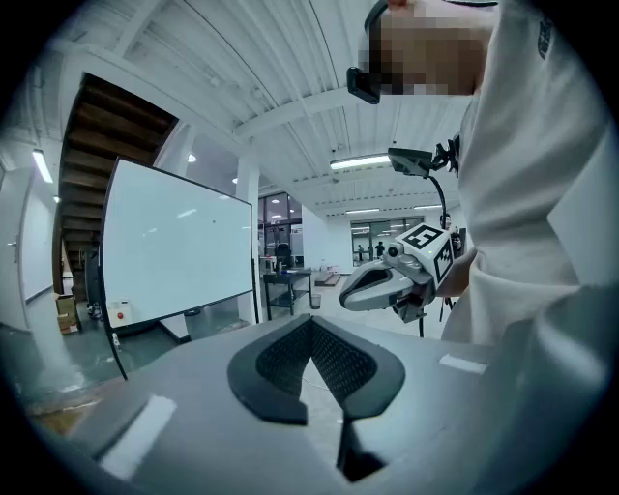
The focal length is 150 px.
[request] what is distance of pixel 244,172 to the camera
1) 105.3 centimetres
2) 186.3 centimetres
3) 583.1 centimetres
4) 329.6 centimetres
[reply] 2) 186.3 centimetres
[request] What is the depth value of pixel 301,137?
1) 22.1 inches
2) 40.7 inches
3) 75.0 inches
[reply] 3) 75.0 inches
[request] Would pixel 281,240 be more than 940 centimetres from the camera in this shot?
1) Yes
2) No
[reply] 2) No
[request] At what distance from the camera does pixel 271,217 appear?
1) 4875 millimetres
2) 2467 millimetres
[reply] 1) 4875 millimetres
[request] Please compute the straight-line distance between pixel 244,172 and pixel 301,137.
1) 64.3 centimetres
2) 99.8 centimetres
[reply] 2) 99.8 centimetres
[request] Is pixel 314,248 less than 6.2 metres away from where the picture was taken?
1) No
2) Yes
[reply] 2) Yes
